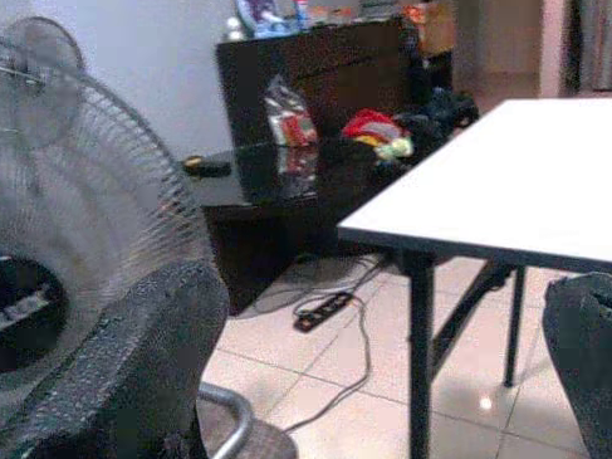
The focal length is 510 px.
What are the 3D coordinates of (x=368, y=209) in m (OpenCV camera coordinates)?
(0.069, -0.021, 0.563)

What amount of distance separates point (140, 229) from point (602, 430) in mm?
436

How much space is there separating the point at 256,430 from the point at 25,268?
1.211ft

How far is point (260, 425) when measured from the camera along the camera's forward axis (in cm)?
66.3

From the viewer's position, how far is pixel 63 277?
42.3 centimetres

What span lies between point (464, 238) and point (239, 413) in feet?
1.262

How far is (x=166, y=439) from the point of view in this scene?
0.242 ft

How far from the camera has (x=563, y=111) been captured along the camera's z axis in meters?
0.849

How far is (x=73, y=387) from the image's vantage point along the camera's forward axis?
0.204 ft

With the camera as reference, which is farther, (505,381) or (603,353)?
(505,381)

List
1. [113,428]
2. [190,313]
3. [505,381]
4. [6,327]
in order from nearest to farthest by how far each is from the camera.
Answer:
[113,428], [190,313], [6,327], [505,381]

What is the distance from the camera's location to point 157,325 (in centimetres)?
7.3

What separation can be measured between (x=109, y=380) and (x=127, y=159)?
1.393 ft

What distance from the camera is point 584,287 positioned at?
3.31 inches

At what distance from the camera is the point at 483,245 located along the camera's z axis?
0.443 m

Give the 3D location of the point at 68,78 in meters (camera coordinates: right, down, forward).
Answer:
(-0.194, -0.123, 0.438)

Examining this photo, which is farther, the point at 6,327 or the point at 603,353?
the point at 6,327

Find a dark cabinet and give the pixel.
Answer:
(324, 64)
